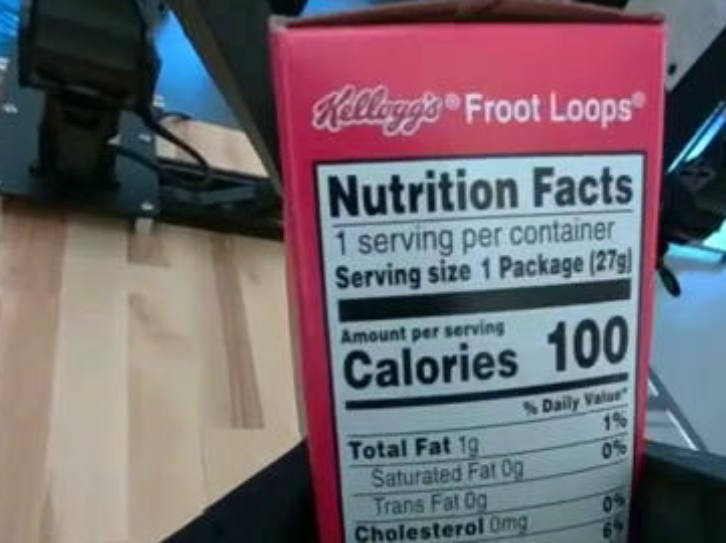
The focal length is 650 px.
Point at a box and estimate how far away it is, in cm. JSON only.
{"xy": [473, 103], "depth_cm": 7.0}
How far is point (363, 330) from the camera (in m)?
0.075
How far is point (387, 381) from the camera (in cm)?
7.7
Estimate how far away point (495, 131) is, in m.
0.071
